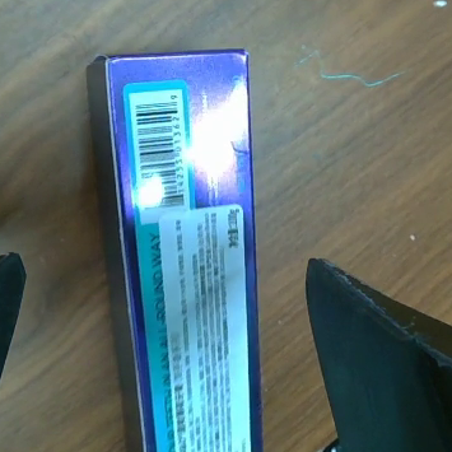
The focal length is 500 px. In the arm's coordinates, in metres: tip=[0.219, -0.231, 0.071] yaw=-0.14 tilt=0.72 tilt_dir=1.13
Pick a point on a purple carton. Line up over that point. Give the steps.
Purple carton: at (169, 112)
Going straight down, the gripper lands at: (150, 249)
Offset right in the picture ≈ 0.006 m
Offset up in the picture ≈ 0.046 m
Picture right, in the arm's axes = (cos(yaw), sin(yaw)) = (cos(-0.14), sin(-0.14)) = (0.990, -0.140)
Picture up, in the arm's axes = (-sin(yaw), cos(yaw)) = (0.140, 0.990)
Move = offset right × picture right + offset up × picture up = 0.006 × (0.990, -0.140) + 0.046 × (0.140, 0.990) = (0.012, 0.045) m
Target = tip + move = (0.219, -0.231) + (0.012, 0.045) = (0.231, -0.186) m
Length of the move = √(0.012² + 0.045²) = 0.047 m
Lined up before moving (within 0.02 m)? 0.047 ≥ 0.02, so no
